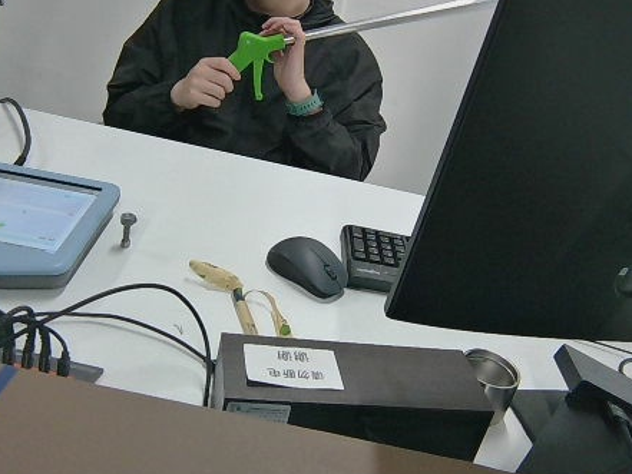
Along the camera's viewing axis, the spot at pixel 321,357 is 57.3 centimeters out.
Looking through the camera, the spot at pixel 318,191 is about 103.3 centimeters away.
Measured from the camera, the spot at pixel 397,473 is 43.0 centimeters away.
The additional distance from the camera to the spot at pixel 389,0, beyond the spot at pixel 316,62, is 89.0 centimeters.
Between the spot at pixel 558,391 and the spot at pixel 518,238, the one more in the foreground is the spot at pixel 518,238.
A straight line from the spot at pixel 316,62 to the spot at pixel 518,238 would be 84.3 centimeters long.
